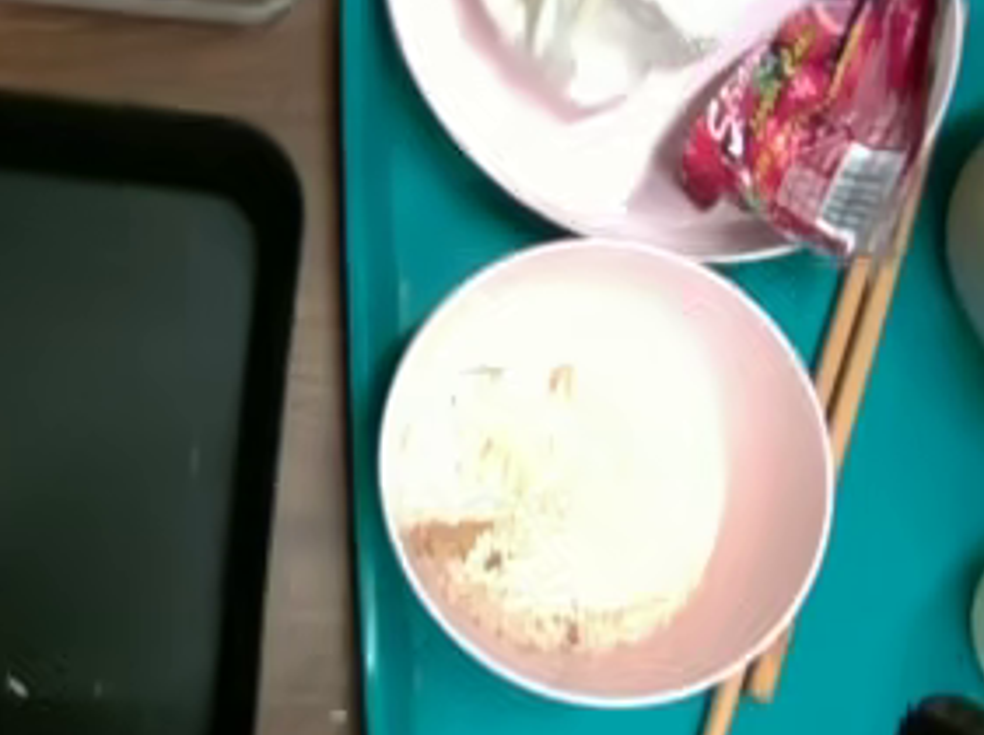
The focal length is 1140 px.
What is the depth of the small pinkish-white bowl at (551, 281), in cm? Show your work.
Physical size ≈ 12.1 cm
Edges: (605, 243), (605, 705)
Size in pixels = 705 - 243 = 462 px
Depth = focal length × physical size / size in pixels = 1140 × 12.1 / 462 = 29.9 cm
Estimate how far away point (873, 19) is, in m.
0.335
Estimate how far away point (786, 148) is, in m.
0.335
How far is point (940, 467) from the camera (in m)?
0.352
